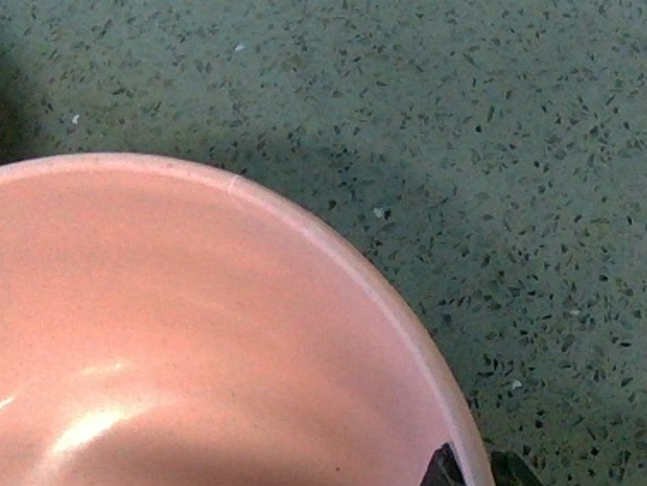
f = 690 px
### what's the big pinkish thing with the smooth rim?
a bowl

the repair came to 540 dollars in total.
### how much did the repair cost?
540 dollars

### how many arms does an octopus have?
an octopus has eight arms.

### I'd like the distance from the camera to the spot at (x=23, y=397). Answer in a sentence.
Measured from the camera, the spot at (x=23, y=397) is 14.5cm away.

### If you measured straight from the spot at (x=306, y=272) to the deep pale-pink matte bowl at (x=103, y=459) with a ruler, what would you get? Answer in a sentence.
The real-world distance between the spot at (x=306, y=272) and the deep pale-pink matte bowl at (x=103, y=459) is approximately 7.0cm.

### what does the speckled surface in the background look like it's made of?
it looks like terrazzo or a similar speckled stone.

### distance from camera to the spot at (x=510, y=275)? Answer in a sentence.
The distance from the camera to the spot at (x=510, y=275) is 15.8cm.

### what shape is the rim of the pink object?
it's rounded, curving like part of a circle.

